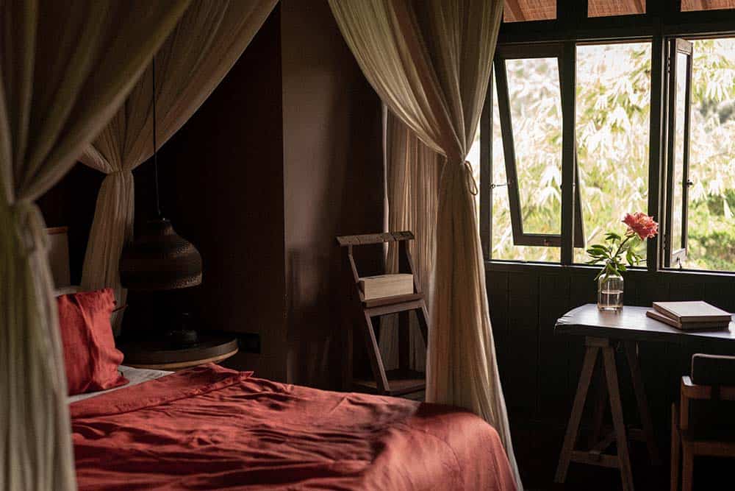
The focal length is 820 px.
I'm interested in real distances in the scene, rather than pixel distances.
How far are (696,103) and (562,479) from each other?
2.00 m

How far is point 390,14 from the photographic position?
323 centimetres

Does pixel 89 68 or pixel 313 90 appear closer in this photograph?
pixel 89 68

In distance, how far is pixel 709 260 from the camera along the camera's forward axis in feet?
13.8

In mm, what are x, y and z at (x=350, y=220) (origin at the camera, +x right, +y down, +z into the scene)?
(-91, -138, 4488)

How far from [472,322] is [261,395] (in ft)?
2.87

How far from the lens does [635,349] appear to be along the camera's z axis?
390cm

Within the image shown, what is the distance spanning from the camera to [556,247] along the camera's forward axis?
14.8 feet

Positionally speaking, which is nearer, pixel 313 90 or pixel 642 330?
pixel 642 330

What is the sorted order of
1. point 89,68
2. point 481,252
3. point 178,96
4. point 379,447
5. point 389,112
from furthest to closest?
point 389,112 > point 178,96 > point 481,252 > point 379,447 > point 89,68

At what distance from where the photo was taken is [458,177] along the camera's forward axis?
315 centimetres

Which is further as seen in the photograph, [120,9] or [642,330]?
[642,330]

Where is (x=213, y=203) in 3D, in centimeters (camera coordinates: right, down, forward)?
(-79, -22, 421)

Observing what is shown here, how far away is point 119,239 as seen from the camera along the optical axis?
12.8ft

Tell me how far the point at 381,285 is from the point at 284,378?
2.19ft

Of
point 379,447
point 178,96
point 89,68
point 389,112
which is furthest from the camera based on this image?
point 389,112

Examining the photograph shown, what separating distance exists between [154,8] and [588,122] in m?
2.96

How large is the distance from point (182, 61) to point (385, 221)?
1.50 m

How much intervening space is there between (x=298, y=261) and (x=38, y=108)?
239 cm

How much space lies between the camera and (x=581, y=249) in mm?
4445

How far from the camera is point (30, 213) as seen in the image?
66.3 inches

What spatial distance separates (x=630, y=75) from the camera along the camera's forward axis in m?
4.27

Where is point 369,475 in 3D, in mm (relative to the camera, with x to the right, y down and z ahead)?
(5, 669, 2381)
